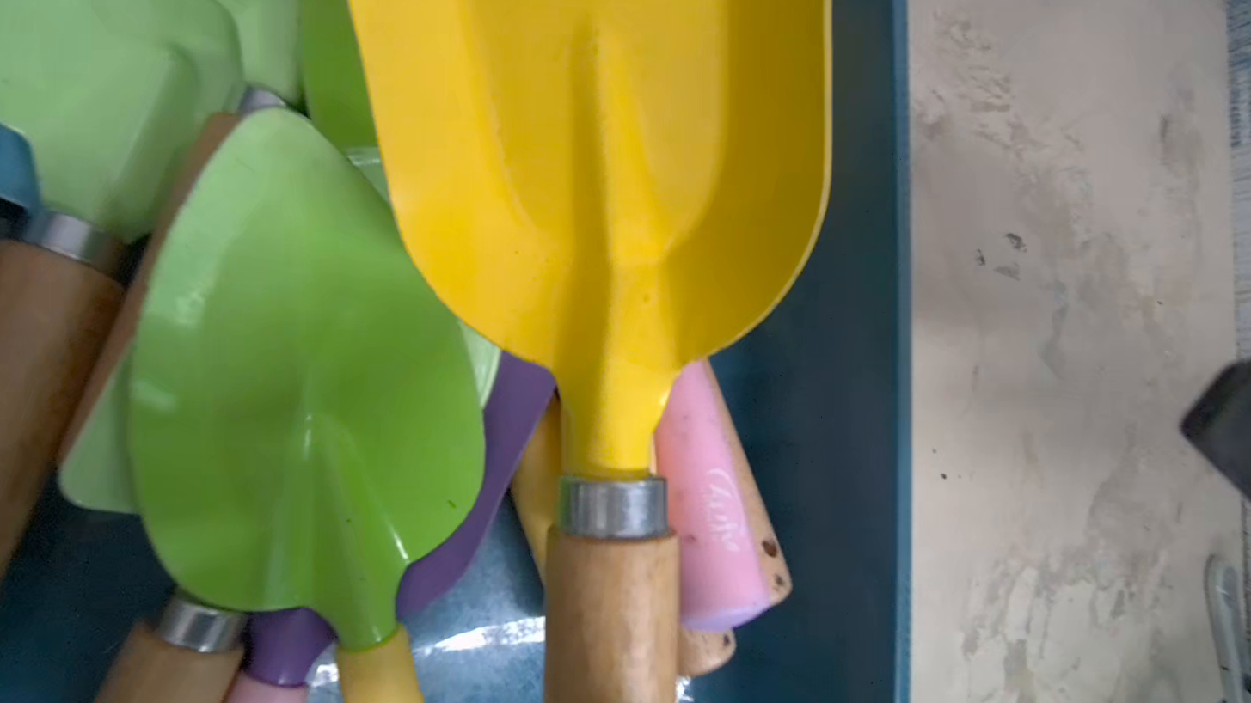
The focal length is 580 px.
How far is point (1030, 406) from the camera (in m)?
0.323
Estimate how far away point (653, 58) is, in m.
0.087
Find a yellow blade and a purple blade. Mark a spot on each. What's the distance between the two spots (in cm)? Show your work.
Yellow blade: at (598, 41), depth ≈ 8.6 cm
Purple blade: at (524, 385), depth ≈ 15.8 cm
Gap in the image plane ≈ 5.2 cm
Depth gap = 15.8 - 8.6 = 7.2 cm
Straight-line distance = sqrt(gap in the image plane^2 + depth gap^2) = sqrt(5.2^2 + 7.2^2) = 8.9 cm
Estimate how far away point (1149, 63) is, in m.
0.388
